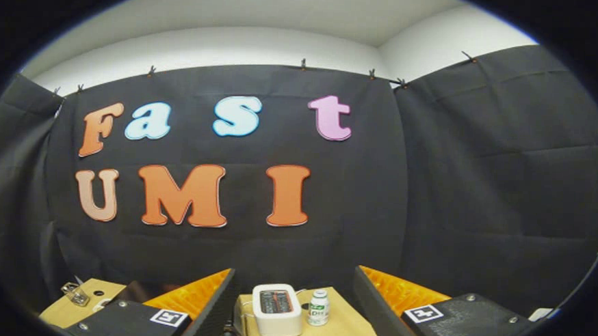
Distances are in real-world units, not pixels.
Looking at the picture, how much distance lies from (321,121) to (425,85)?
1.740ft

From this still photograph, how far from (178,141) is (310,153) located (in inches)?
19.77

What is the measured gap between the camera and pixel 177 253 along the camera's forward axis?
0.72 m

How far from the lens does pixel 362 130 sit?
2.959ft

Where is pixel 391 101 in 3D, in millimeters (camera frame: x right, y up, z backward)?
(428, 371, -953)

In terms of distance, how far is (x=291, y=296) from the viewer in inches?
22.71

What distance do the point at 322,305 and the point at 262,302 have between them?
18.3 centimetres

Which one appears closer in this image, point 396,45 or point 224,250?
point 224,250

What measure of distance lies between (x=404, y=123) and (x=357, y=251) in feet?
2.32

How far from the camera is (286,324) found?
0.46 meters

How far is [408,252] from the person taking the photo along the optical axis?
893 millimetres

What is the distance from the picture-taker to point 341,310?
641 millimetres

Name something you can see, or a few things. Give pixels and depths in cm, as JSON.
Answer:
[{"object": "small bottle", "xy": [318, 307], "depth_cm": 54.6}, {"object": "white appliance", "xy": [277, 311], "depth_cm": 48.8}]

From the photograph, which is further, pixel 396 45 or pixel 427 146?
pixel 396 45

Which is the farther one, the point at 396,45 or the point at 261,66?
the point at 396,45

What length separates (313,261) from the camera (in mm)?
828

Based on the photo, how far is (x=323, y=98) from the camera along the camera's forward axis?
0.87 meters

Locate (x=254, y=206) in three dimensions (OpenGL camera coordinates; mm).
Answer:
(-162, -160, -799)
